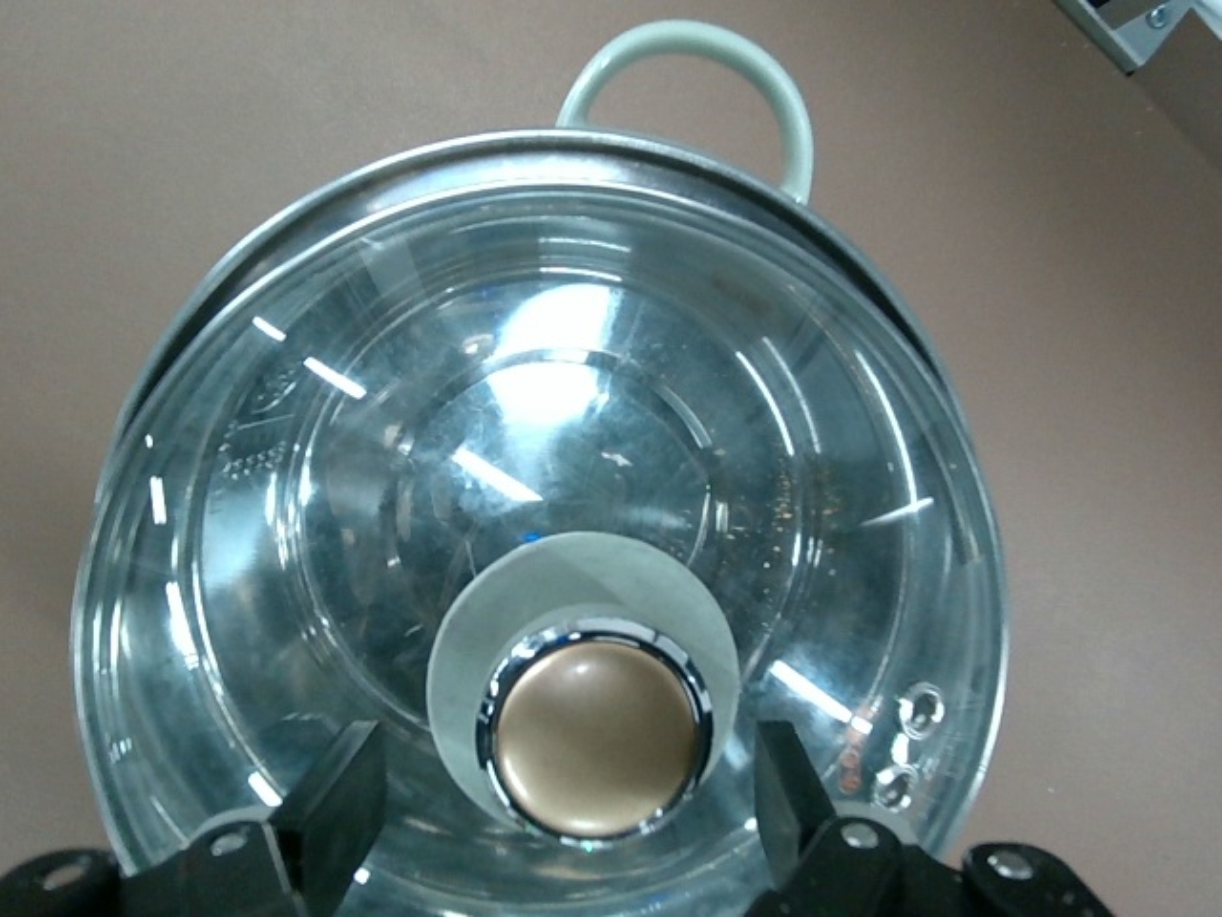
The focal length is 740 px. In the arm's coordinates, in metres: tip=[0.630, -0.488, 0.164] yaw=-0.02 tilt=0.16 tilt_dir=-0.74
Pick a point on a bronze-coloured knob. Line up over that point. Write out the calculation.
Bronze-coloured knob: pixel (594, 736)
Spot straight below the gripper: (570, 746)
Error right in the image ≈ 0.003 m
Error up in the image ≈ 0.019 m
Image right, in the arm's axes = (cos(yaw), sin(yaw)) = (cos(-0.02), sin(-0.02)) = (1.000, -0.020)
Image up, in the arm's axes = (-sin(yaw), cos(yaw)) = (0.020, 1.000)
Move = error right * image right + error up * image up = 0.003 * (1.000, -0.020) + 0.019 * (0.020, 1.000) = (0.003, 0.019) m
Goal = tip + move = (0.630, -0.488) + (0.003, 0.019) = (0.633, -0.469) m
Length of the move = sqrt(0.003^2 + 0.019^2) = 0.019 m
Already lined up (within 0.02 m)? 0.019 < 0.02, so yes
